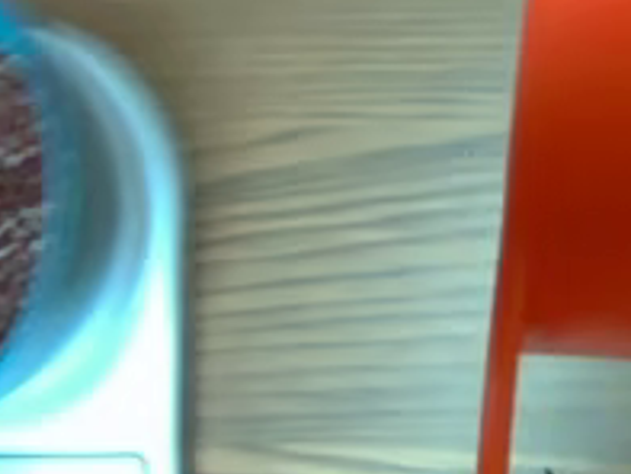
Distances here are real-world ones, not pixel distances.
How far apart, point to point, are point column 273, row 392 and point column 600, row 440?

~12.1 cm

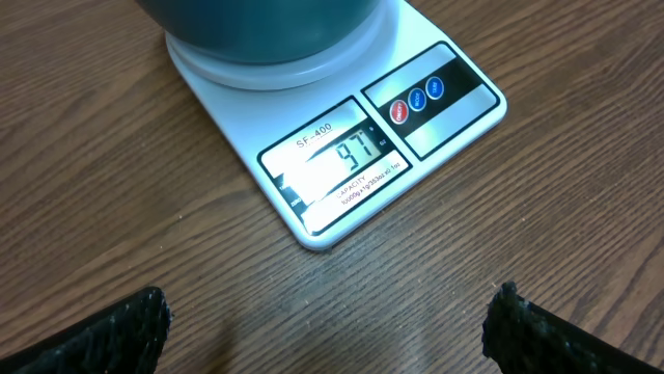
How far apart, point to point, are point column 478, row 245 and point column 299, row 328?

~10.6 cm

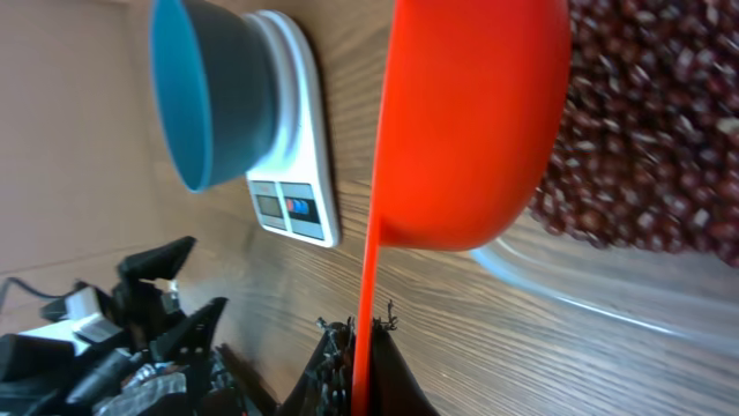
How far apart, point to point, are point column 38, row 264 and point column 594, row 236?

~113.4 cm

